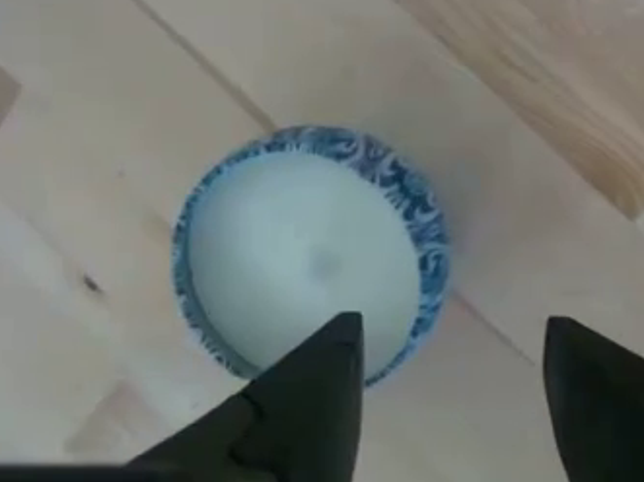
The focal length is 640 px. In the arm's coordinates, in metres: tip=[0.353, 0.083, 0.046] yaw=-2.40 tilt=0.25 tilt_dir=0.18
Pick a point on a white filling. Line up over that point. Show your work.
White filling: at (308, 249)
Spot straight below the gripper: (483, 255)
Gap right in the image: about -0.037 m
Gap up in the image: about 0.007 m
Image right, in the arm's axes = (cos(yaw), sin(yaw)) = (cos(-2.40), sin(-2.40)) = (-0.737, -0.675)
Image up, in the arm's axes = (-sin(yaw), cos(yaw)) = (0.675, -0.737)
Move = gap right * image right + gap up * image up = -0.037 * (-0.737, -0.675) + 0.007 * (0.675, -0.737) = (0.032, 0.020) m
Goal = tip + move = (0.353, 0.083) + (0.032, 0.020) = (0.385, 0.103) m
Distance to move = sqrt(0.032^2 + 0.020^2) = 0.038 m
Lined up before moving (within 0.02 m)? 0.038 >= 0.02, so no
